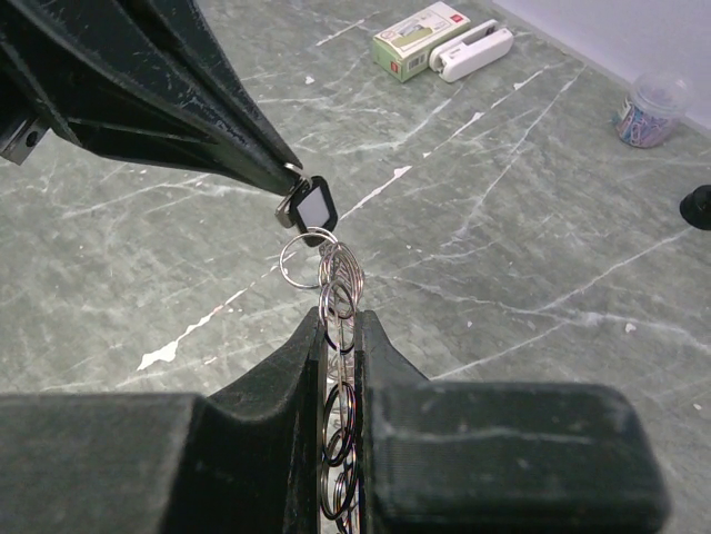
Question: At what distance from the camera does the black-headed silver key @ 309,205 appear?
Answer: Approximately 18.1 cm.

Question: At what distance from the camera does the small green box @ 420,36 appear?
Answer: Approximately 51.1 cm.

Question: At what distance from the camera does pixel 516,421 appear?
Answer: Approximately 3.2 cm.

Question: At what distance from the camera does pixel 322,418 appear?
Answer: Approximately 11.9 cm.

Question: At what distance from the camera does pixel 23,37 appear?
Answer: Approximately 11.3 cm.

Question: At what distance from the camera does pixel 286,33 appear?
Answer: Approximately 57.5 cm.

